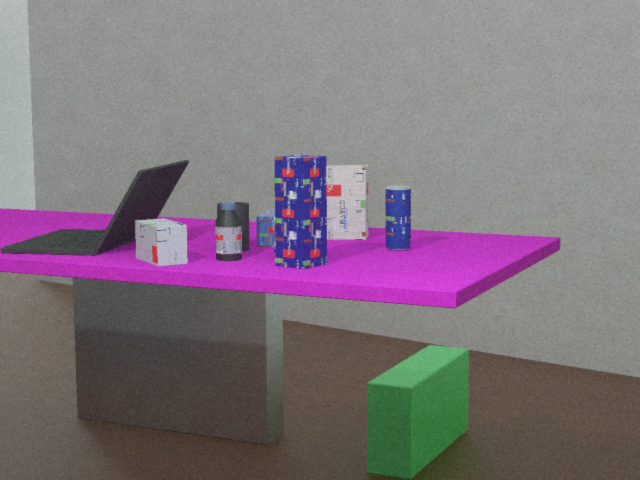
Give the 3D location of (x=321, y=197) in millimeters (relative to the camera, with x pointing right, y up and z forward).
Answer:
(3, 82, 2265)

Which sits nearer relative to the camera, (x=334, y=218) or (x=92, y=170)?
(x=334, y=218)

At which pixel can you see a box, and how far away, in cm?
(300,211), 223.1 cm

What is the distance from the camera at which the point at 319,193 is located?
2259 mm

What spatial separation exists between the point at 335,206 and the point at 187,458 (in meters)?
1.672

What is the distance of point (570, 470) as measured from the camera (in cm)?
386.3

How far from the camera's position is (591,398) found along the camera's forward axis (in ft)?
15.482

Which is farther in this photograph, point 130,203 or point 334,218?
point 334,218

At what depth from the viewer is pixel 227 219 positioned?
2338 millimetres

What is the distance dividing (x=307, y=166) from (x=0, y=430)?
2.555 metres

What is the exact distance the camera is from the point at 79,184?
7219mm

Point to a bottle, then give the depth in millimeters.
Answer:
[228, 233], 2339 millimeters

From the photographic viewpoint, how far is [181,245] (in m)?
2.306

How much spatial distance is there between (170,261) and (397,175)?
3502 millimetres

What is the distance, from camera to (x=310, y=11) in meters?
5.941

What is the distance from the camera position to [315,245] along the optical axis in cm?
226.2

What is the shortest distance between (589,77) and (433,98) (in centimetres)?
79.9

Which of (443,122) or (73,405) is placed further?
(443,122)

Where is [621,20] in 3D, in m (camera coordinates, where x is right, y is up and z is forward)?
(1.256, 0.915, 4.914)
